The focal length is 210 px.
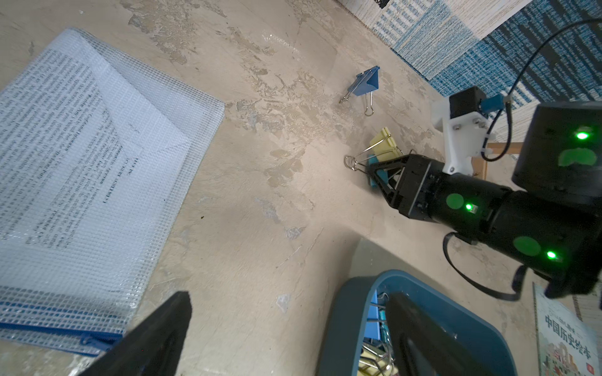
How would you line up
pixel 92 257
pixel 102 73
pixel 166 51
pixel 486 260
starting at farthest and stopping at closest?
pixel 486 260, pixel 166 51, pixel 102 73, pixel 92 257

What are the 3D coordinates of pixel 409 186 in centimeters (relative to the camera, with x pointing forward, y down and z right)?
(23.7, 0.4, 13.3)

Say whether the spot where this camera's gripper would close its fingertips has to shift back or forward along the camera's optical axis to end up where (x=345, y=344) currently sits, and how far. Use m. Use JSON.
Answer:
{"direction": "forward", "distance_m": 0.093}

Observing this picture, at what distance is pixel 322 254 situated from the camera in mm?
257

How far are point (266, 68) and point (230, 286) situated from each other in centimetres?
26.8

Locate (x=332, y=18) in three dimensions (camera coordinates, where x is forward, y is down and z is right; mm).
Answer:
(411, -299, 81)

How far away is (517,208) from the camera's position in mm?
178

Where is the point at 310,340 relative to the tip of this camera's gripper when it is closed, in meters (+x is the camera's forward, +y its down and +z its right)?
(0.128, 0.107, 0.020)

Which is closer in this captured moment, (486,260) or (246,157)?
(246,157)

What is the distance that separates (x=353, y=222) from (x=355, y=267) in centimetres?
5.4

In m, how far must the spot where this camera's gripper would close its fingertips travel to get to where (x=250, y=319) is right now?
0.14

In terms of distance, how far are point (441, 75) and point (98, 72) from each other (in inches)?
25.54

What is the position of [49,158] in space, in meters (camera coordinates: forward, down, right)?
(0.172, -0.018, -0.198)

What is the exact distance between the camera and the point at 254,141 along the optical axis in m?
0.26

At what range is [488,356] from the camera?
26.9cm

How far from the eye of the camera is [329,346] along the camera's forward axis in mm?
210

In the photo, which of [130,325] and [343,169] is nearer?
[130,325]

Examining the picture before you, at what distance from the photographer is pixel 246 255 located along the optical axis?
221 millimetres

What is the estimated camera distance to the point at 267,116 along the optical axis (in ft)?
0.92

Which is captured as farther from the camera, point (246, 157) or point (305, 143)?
point (305, 143)

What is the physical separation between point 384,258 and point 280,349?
17.7cm

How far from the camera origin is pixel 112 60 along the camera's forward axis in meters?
0.22

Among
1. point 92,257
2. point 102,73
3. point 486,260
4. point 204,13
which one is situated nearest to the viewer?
point 92,257

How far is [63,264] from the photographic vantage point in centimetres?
15.8

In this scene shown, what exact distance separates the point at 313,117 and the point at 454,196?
0.650 feet

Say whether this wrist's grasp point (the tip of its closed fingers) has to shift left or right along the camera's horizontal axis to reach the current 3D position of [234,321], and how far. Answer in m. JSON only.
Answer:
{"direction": "left", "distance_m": 0.053}

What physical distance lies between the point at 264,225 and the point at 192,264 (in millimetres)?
79
